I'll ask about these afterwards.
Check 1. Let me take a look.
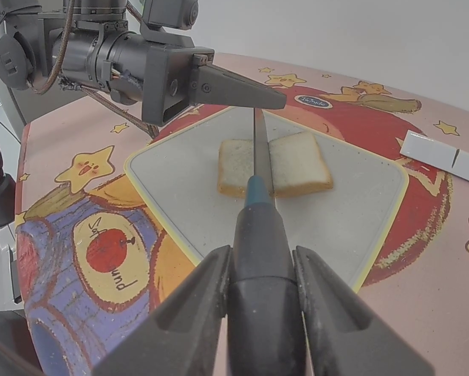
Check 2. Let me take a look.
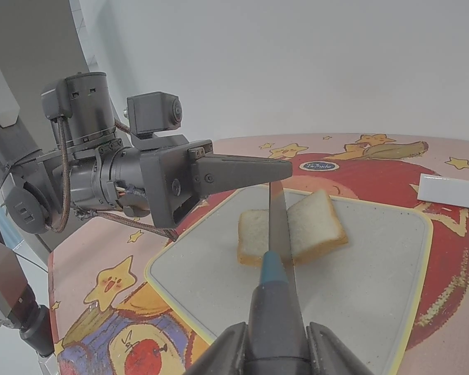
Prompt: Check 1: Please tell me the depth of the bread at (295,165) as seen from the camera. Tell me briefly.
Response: Approximately 183mm.

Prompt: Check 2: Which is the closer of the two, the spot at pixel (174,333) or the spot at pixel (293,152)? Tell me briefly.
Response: the spot at pixel (174,333)

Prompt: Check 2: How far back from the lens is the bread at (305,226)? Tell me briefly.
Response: Depth: 164mm.

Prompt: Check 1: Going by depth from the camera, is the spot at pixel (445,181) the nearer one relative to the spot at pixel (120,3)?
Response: no

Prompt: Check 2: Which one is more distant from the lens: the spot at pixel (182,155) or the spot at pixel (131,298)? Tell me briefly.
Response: My answer is the spot at pixel (131,298).

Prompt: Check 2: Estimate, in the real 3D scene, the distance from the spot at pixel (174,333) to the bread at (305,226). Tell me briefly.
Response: Straight line: 134mm.

